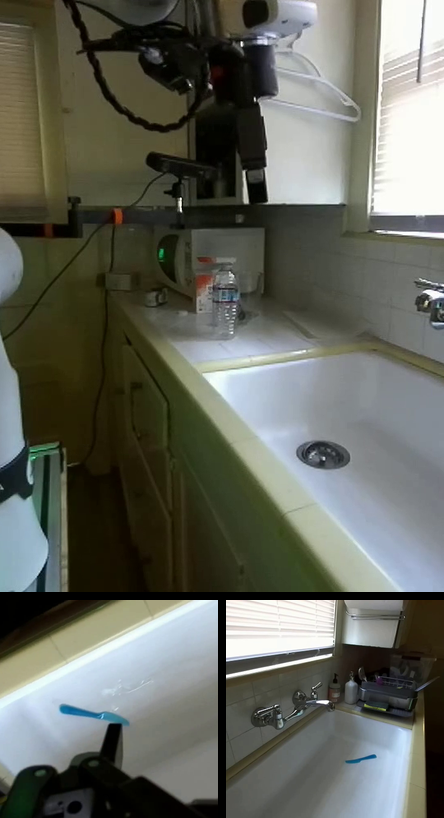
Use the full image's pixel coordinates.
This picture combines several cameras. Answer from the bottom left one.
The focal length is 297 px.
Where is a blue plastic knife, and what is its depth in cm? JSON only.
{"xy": [94, 714], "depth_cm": 72.4}
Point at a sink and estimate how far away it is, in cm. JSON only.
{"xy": [191, 662], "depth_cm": 69.7}
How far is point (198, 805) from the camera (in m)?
0.10
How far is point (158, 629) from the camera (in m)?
0.65
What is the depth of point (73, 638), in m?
0.46
